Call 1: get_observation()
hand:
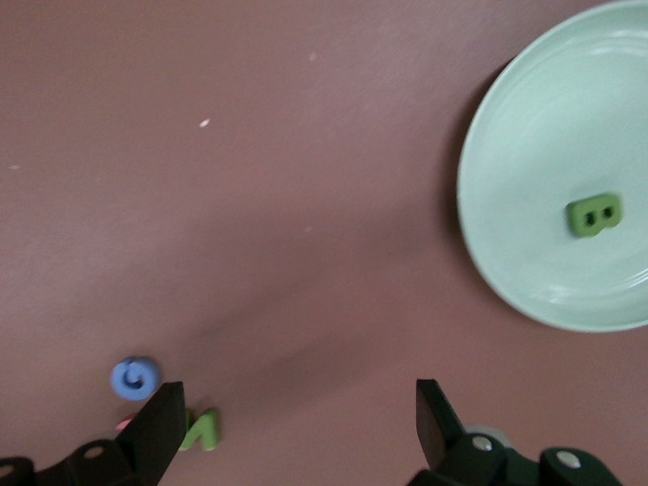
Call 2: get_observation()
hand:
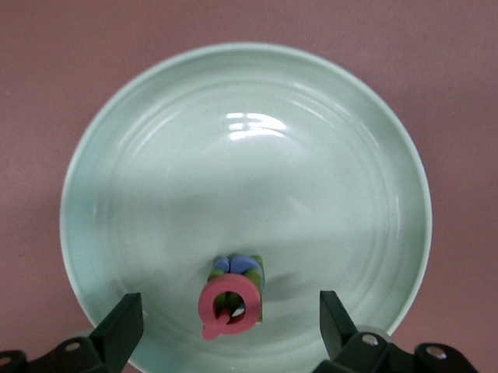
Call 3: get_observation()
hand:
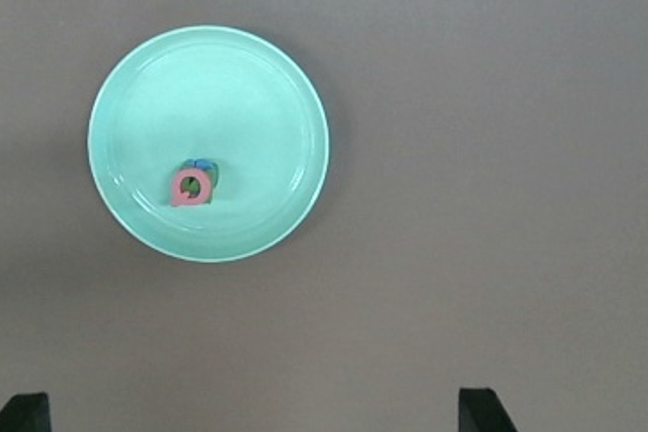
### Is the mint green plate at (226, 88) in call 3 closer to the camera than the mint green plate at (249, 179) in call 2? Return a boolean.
False

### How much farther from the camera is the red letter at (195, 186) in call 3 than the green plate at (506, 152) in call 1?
31.8 centimeters.

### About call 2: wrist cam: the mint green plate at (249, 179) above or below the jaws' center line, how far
Up: 6.3 centimeters.

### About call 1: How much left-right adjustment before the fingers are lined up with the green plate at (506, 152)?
Right: 12.9 centimeters.

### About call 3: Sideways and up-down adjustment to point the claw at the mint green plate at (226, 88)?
Left: 4.8 centimeters; up: 6.3 centimeters.

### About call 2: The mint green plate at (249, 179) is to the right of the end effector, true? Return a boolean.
True

